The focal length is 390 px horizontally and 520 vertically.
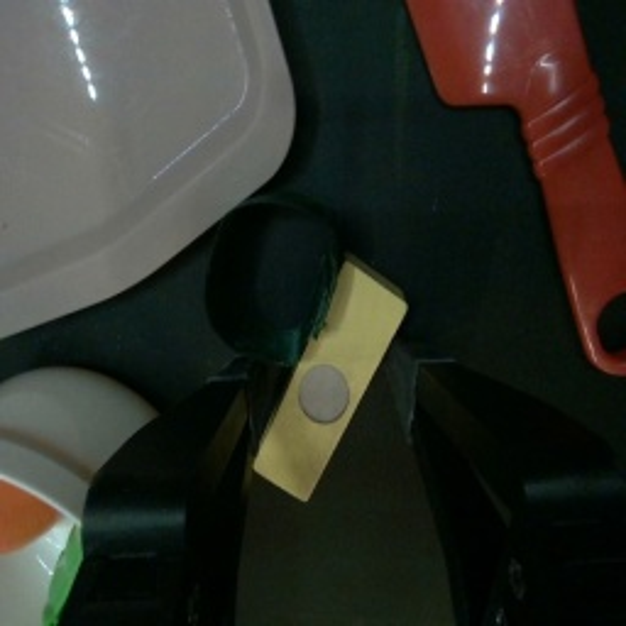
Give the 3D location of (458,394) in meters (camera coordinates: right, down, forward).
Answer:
(0.037, 0.015, 0.097)

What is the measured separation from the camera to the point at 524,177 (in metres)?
0.132

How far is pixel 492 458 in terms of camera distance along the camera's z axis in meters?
0.080

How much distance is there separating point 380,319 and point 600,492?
0.075m

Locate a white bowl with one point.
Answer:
(45, 465)

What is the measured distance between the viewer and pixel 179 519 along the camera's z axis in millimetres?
69

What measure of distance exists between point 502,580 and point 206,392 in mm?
77

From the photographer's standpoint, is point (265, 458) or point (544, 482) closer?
point (544, 482)

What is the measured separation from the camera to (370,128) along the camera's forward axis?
0.434 feet

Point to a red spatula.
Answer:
(526, 123)

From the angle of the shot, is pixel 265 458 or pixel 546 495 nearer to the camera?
pixel 546 495

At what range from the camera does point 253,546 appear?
191 millimetres

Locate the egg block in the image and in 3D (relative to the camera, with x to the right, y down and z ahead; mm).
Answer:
(336, 372), at (9, 16, 141)

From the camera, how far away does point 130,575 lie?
6.8 cm

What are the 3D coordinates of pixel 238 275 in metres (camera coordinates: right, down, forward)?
(-0.029, -0.012, 0.152)

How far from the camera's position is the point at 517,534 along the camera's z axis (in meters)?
0.073

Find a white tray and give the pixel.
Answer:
(123,111)

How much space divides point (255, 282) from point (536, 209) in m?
0.105

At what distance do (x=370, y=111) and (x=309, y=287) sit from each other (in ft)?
0.172

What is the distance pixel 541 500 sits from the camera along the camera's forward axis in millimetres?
70
